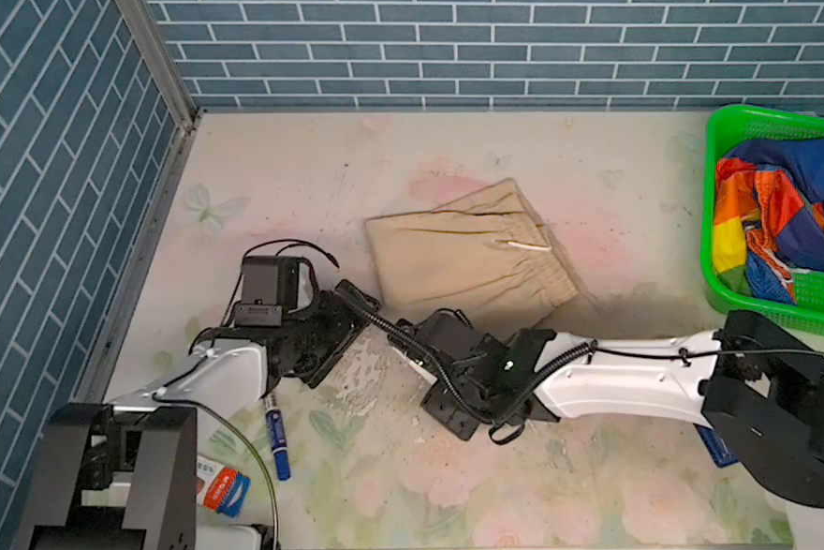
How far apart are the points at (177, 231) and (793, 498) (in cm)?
92.7
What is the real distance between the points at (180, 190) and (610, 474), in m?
0.79
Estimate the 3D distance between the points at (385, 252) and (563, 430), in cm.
35.0
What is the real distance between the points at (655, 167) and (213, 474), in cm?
79.2
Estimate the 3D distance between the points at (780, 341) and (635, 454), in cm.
40.2
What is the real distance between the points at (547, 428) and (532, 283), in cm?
19.1
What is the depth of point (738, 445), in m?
0.50
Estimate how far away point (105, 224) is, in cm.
102.9
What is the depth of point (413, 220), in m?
1.04
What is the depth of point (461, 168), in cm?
115.9
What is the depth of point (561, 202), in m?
1.11
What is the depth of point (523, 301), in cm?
93.8
